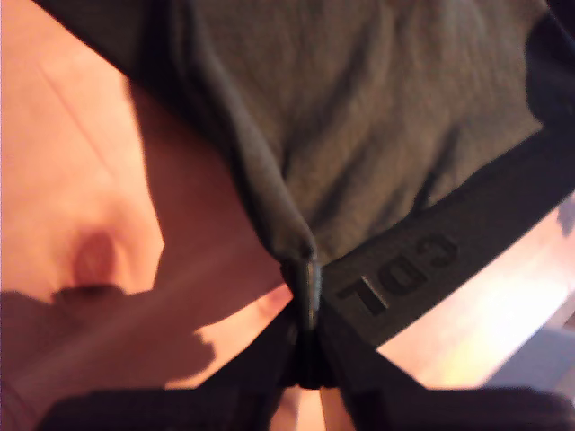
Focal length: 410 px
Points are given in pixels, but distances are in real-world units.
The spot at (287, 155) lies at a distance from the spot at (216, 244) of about 5.2 cm.
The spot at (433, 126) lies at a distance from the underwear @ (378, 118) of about 3.7 cm.
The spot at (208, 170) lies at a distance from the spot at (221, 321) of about 6.8 cm.
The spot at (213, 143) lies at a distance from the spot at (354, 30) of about 8.8 cm.
